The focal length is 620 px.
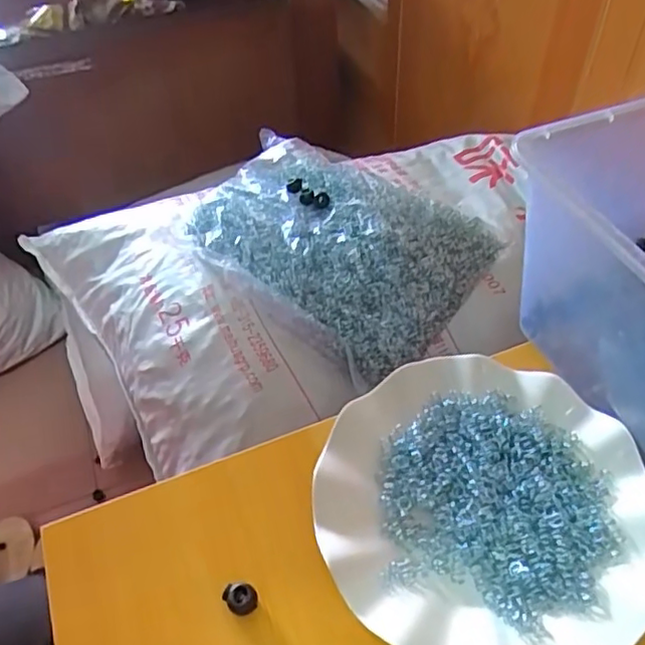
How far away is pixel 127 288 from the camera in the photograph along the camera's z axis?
0.606 metres

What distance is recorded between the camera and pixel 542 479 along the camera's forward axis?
35.4cm

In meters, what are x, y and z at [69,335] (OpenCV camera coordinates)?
(-0.421, 0.021, 1.041)

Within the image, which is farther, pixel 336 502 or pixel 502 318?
pixel 502 318

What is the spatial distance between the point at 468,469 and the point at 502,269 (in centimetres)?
28.7

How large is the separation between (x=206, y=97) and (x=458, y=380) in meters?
0.932

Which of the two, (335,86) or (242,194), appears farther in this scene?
(335,86)

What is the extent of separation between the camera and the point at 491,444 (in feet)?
1.204

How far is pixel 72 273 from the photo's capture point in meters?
0.671

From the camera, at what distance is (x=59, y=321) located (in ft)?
3.435

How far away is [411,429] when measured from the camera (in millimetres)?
379

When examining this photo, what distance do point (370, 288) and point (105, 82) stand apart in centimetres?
73.1

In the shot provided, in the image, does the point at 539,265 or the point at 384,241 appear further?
the point at 384,241

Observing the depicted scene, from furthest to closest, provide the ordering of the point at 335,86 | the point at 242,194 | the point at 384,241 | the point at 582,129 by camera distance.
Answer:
the point at 335,86, the point at 242,194, the point at 384,241, the point at 582,129

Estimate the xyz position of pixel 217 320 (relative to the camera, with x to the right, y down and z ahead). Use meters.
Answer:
(-0.093, -0.001, 0.551)

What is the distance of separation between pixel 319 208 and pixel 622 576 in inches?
14.86

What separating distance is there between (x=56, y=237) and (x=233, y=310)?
271mm

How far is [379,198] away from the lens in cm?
57.0

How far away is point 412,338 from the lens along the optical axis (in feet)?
1.680

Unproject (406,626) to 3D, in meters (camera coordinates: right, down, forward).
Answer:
(0.041, 0.149, 0.307)

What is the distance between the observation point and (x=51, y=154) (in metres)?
1.199

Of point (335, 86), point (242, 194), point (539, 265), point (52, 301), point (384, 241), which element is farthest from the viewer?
point (335, 86)

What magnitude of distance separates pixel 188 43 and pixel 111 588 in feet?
3.003
